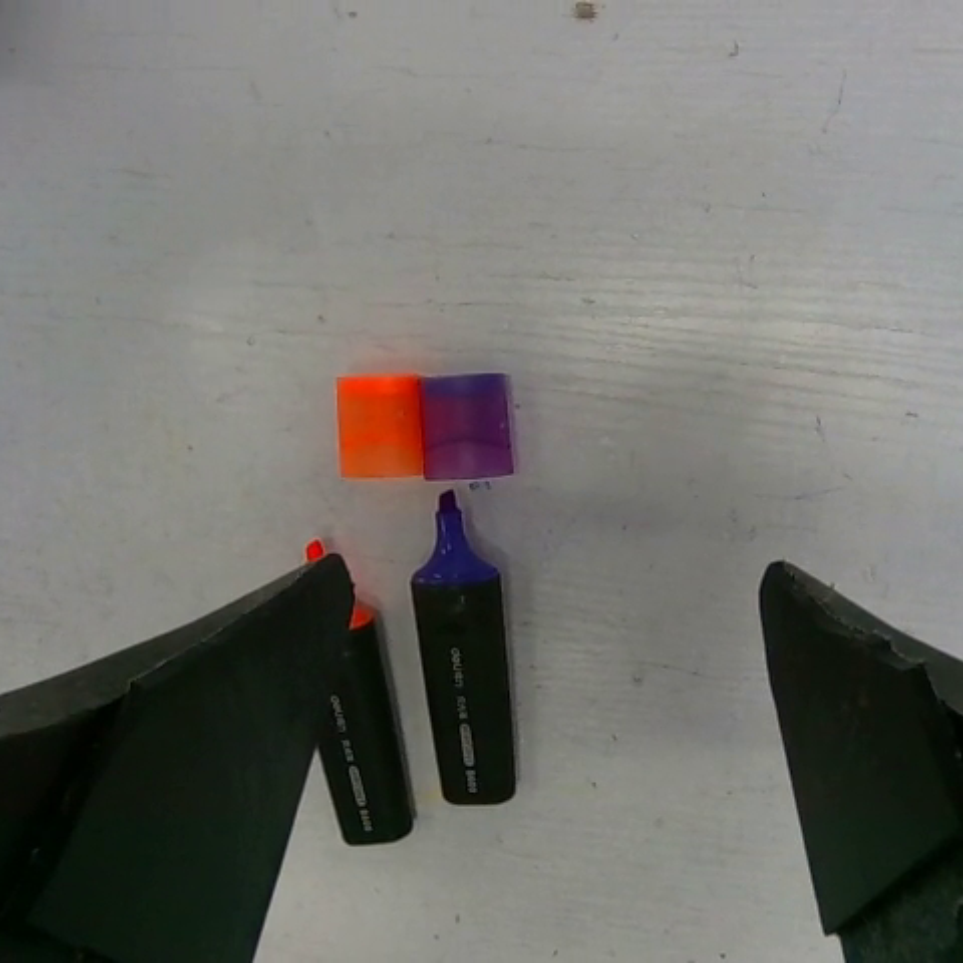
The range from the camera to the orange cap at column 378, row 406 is 231 millimeters.
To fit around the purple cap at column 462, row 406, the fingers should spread 26 millimeters.
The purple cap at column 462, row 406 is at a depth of 228 millimeters.
